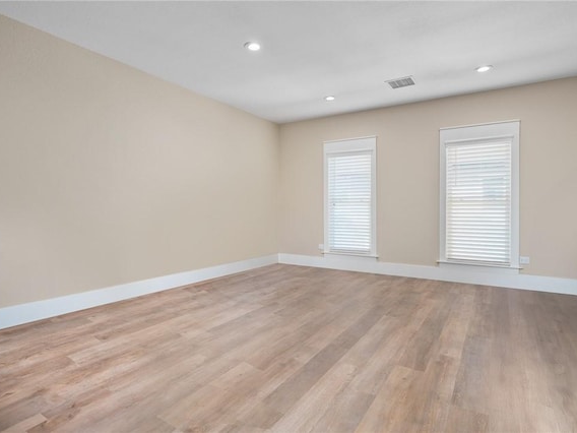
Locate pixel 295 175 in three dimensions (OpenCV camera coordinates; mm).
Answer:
(122, -805, 6184)

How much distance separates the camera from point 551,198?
4164 mm

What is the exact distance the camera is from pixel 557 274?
13.6 feet

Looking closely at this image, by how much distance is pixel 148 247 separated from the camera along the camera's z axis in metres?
3.91

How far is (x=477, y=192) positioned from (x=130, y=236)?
4672 mm

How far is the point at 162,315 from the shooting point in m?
3.11

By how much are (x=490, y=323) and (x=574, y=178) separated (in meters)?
2.46

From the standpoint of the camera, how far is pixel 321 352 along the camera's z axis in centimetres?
236

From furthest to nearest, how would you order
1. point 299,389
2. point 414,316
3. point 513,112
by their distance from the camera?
point 513,112
point 414,316
point 299,389

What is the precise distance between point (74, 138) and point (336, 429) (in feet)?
11.4

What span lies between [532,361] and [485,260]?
2485 mm

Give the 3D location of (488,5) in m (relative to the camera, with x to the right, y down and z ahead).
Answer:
(1.60, -1.70, 2.60)

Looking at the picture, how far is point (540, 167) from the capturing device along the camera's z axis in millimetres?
4212

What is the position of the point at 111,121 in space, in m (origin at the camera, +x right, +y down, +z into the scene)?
(-2.01, -1.08, 3.50)

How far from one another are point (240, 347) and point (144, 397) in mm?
804

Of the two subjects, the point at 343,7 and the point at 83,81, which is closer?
the point at 343,7

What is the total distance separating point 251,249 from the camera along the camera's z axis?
564 centimetres

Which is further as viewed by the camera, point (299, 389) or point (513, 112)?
point (513, 112)

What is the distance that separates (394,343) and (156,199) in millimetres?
3185

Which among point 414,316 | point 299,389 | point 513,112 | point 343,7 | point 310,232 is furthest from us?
point 310,232

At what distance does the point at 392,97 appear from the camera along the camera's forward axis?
4.74 m

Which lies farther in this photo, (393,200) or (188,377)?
(393,200)

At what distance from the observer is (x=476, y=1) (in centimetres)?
255
